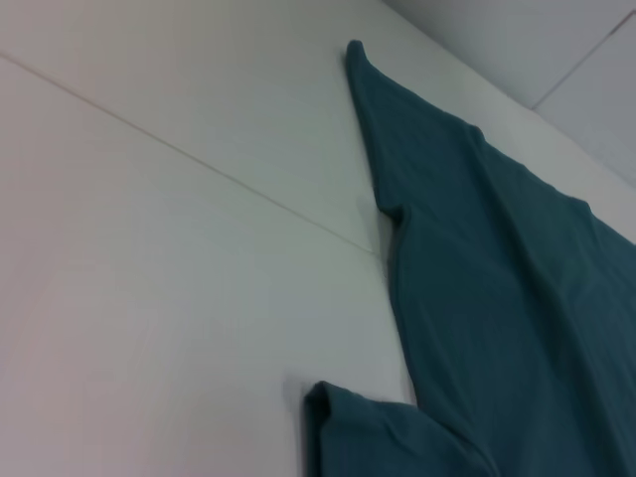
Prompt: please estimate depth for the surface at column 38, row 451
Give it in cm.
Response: 18.0

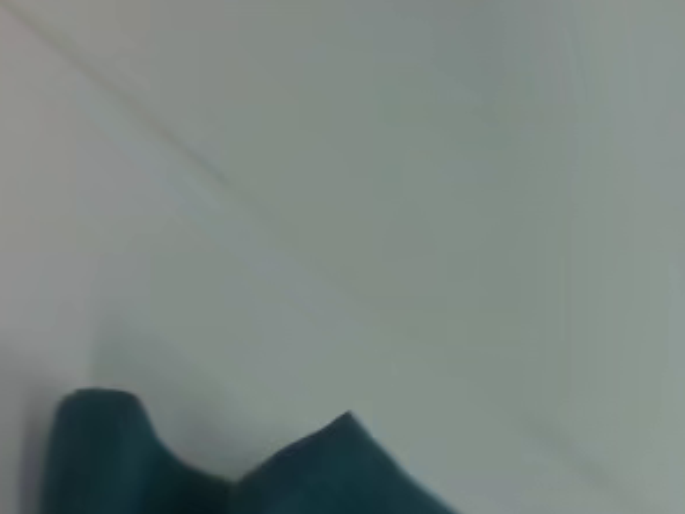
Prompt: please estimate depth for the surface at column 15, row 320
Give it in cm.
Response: 27.3

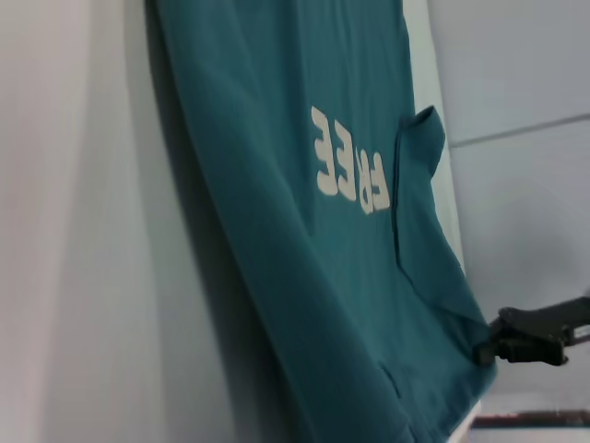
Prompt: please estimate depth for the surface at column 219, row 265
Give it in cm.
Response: 21.8

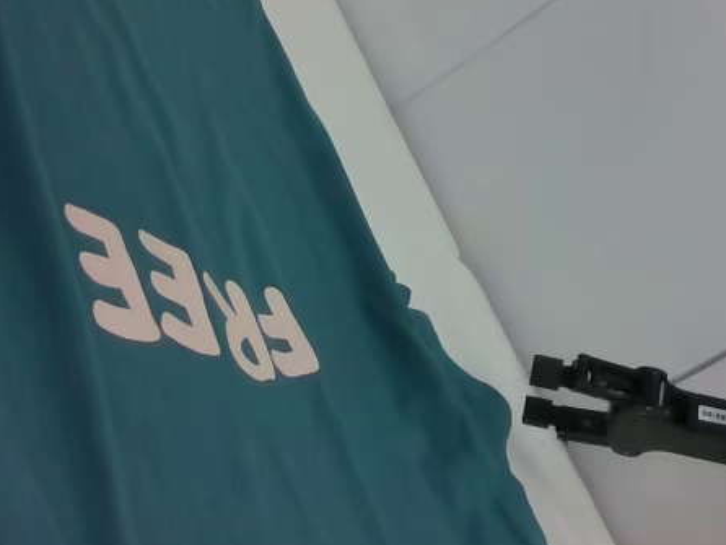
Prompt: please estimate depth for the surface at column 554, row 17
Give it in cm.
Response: 97.0

